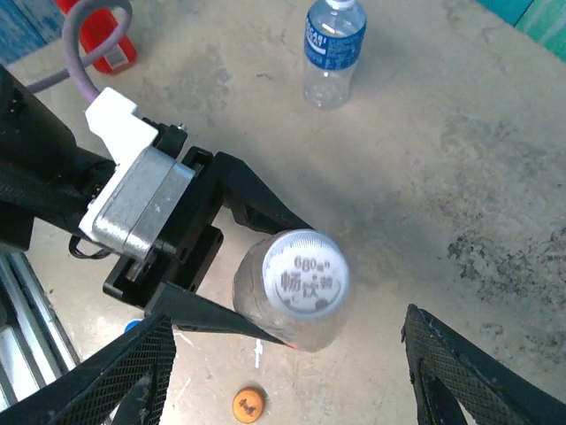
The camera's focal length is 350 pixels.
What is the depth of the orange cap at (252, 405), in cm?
33.9
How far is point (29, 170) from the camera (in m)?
0.181
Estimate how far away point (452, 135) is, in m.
0.437
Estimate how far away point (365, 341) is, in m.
0.352
